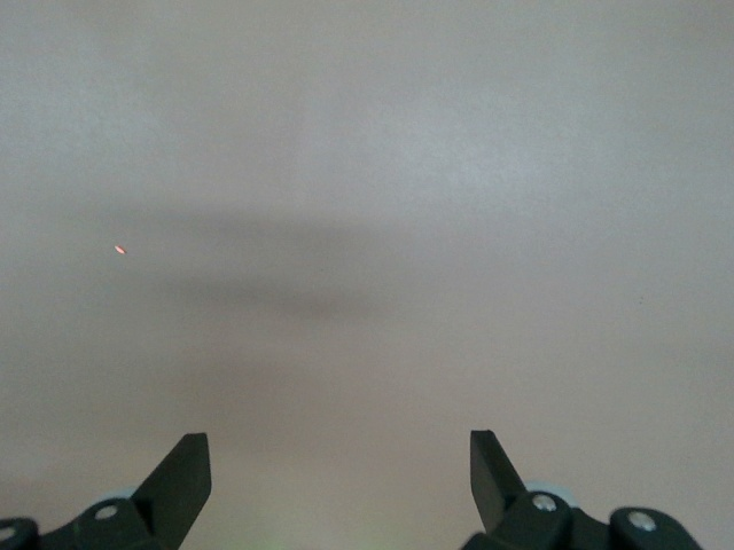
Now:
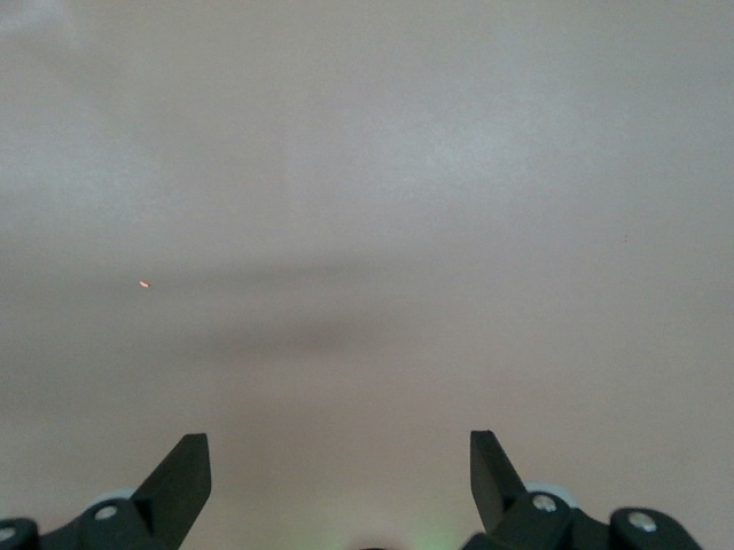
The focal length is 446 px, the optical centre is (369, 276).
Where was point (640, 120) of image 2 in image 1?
[685, 180]
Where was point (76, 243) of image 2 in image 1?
[51, 190]
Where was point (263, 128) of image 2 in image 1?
[280, 106]
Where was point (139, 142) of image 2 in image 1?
[140, 93]
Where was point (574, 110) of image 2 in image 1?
[618, 154]
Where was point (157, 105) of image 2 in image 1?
[168, 56]
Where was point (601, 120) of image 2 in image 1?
[644, 171]
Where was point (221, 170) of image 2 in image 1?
[226, 142]
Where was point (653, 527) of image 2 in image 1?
on the gripper
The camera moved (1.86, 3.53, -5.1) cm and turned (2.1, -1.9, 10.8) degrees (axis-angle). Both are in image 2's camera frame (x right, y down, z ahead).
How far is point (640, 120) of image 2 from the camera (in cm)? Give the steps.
Same point in image 1: (685, 180)
Lens distortion: small
Corrected for the turn = (685, 180) rotated by (-2.1, 1.9, -10.8) degrees = (682, 135)
Parallax in x = 682 - 640 = 42 px
Pixels from centre = 682 - 369 = 313 px
Depth = (focal length * move right - pixels from centre * move ahead) / parallax = (446 * 1.86 - 313 * (-5.1)) / 42 = (829.56 - (-1596.3)) / 42 = 2425.86 / 42 = 57.8 cm
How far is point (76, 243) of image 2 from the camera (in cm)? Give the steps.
Same point in image 1: (51, 190)
Lens distortion: small
Corrected for the turn = (51, 190) rotated by (-2.1, 1.9, -10.8) degrees = (65, 266)
Parallax in y = 266 - 243 = 23 px
Pixels from centre = 266 - 276 = -10 px
Depth = (focal length * move down - pixels from centre * move ahead) / parallax = (446 * 3.53 - (-10) * (-5.1)) / 23 = (1574.38 - 51) / 23 = 1523.38 / 23 = 66.2 cm
